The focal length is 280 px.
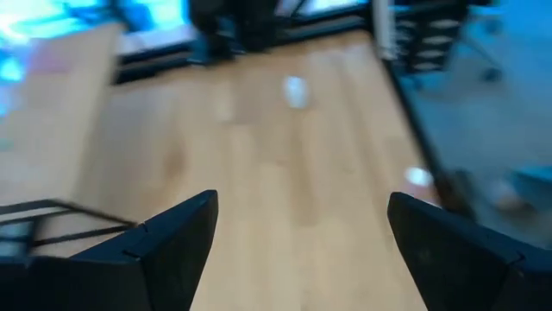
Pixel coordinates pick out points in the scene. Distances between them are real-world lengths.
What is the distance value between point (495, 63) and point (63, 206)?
1831 millimetres

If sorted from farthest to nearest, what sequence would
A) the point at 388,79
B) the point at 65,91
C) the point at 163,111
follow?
the point at 163,111 → the point at 388,79 → the point at 65,91

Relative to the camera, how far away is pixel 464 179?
15.47 inches

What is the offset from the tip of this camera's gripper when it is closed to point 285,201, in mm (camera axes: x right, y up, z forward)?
(2, -56, 370)

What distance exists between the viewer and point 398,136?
0.505 meters

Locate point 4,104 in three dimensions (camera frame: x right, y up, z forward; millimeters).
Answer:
(-470, 91, 474)

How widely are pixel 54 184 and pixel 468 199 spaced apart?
1.911 ft

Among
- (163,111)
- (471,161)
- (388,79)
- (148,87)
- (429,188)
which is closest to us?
(429,188)

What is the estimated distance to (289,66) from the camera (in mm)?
629

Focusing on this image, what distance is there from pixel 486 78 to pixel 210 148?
1.571 metres

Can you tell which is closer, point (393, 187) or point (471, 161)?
point (393, 187)

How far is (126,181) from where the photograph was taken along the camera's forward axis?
551 millimetres

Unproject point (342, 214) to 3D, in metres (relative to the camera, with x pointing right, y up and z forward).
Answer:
(0.104, -0.092, 0.453)

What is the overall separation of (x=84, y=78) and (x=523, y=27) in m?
2.138

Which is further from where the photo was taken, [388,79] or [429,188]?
[388,79]

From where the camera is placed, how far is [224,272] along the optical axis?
440 millimetres

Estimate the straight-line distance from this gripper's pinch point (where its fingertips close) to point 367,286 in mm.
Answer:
353

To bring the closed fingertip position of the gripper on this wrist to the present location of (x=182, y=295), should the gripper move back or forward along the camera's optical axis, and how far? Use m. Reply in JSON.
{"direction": "back", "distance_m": 0.031}

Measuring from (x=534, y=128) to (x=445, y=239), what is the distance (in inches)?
66.16

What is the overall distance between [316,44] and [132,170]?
1.610 feet

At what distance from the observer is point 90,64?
511mm

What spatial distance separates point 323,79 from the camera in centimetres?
59.6

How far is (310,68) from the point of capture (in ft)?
2.026

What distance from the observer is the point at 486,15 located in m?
1.635

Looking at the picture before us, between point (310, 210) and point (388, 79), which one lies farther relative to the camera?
point (388, 79)

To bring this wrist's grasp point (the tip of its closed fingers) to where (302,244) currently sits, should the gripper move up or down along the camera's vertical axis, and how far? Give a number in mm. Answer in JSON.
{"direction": "down", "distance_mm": 118}

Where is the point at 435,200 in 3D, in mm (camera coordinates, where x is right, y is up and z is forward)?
(250, -68, 441)
